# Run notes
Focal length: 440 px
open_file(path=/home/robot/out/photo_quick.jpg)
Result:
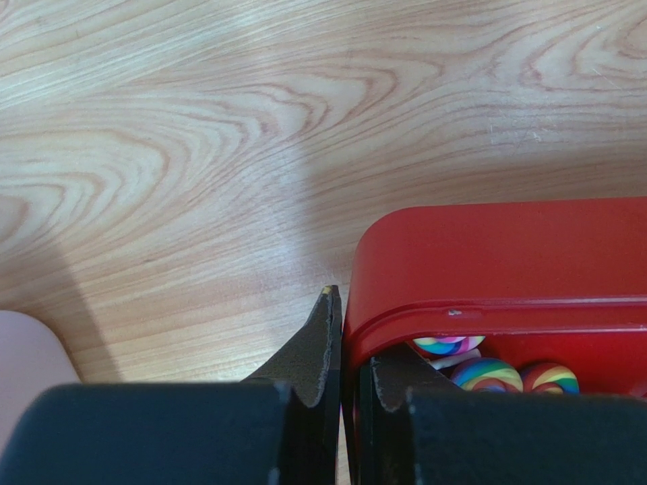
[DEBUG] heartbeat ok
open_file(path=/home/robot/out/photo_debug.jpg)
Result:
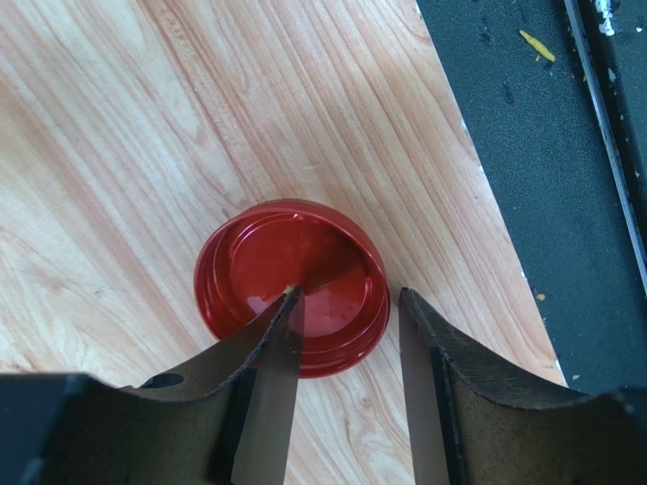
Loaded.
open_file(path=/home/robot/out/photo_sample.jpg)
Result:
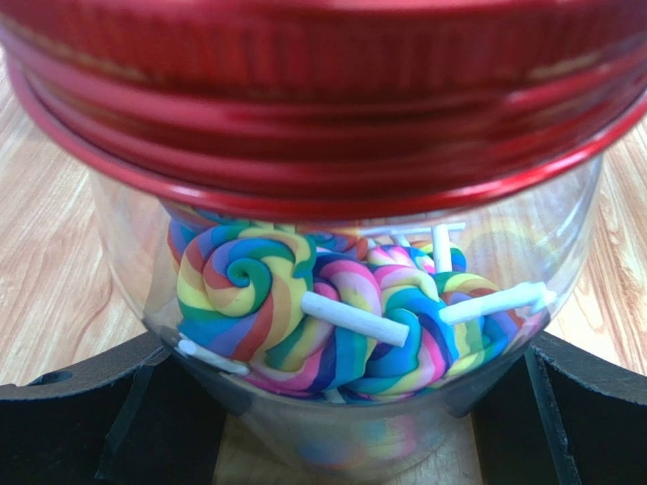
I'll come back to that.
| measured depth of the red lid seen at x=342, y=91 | 4.9 cm |
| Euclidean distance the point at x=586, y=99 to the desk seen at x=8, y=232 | 20.4 cm |
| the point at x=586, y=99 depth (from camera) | 5.5 cm |
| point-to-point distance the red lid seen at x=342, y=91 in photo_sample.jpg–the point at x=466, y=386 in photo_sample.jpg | 5.8 cm |
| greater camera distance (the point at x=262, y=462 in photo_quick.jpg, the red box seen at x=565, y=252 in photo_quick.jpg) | the red box seen at x=565, y=252 in photo_quick.jpg |
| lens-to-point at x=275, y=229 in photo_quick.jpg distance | 19.7 cm |
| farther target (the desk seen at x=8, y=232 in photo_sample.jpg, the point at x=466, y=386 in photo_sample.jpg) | the desk seen at x=8, y=232 in photo_sample.jpg |
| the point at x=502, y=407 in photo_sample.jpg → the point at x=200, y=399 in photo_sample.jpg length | 7.3 cm |
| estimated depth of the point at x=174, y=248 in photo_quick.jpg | 20.3 cm |
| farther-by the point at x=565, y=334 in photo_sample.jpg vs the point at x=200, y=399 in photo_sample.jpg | 3.7 cm |
